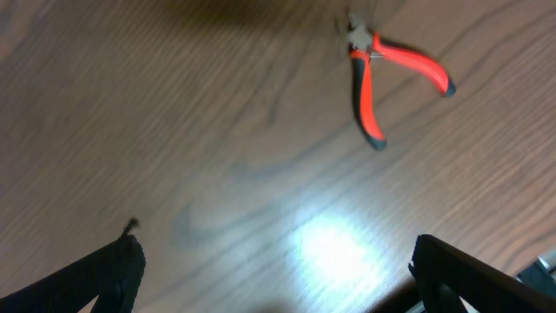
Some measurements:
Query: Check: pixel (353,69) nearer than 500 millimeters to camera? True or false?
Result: True
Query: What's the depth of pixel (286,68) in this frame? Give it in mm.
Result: About 225 millimeters
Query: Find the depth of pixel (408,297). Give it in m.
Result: About 0.273 meters
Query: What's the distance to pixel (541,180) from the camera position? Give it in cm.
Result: About 25.2 centimeters
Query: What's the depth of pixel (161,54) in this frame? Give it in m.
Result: About 0.220 meters
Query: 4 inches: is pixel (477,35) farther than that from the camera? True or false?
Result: True
